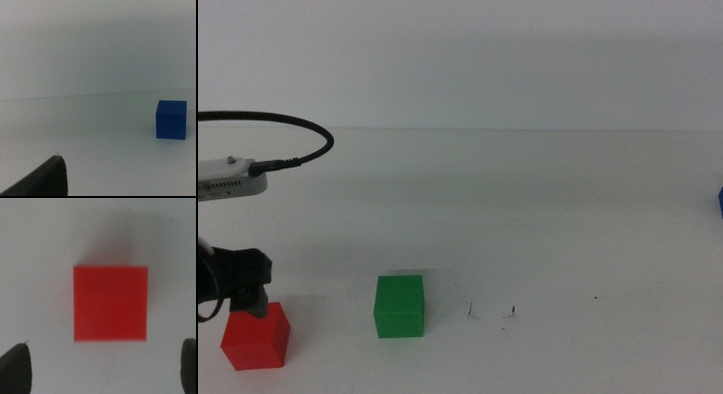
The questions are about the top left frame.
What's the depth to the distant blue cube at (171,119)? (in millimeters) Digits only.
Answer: 441
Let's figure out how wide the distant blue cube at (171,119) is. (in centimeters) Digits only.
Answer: 5.0
